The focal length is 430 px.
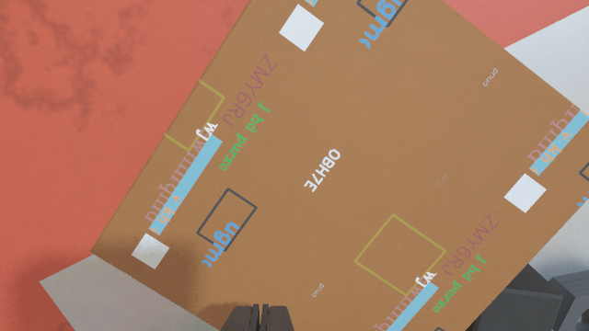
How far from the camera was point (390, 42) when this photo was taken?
13.0 centimetres

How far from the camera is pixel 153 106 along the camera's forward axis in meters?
0.179

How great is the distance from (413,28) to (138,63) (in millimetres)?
110

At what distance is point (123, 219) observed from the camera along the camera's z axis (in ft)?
0.477

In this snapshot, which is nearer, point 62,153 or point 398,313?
point 398,313

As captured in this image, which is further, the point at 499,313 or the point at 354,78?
the point at 499,313

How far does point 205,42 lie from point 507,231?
0.132 meters

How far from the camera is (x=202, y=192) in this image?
143 millimetres

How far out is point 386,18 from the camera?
0.128 meters

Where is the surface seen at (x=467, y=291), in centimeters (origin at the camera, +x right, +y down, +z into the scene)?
(6.1, 4.4, 15.0)

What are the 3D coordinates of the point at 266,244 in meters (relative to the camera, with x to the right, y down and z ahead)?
(-0.010, 0.027, 0.147)

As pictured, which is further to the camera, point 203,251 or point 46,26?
point 46,26

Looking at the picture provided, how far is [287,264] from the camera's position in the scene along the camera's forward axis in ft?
0.488

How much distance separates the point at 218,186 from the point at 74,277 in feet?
0.348

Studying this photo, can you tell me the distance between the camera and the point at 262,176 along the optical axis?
0.462 feet

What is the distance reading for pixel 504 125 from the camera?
5.33 inches

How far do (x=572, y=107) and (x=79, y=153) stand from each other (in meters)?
0.187
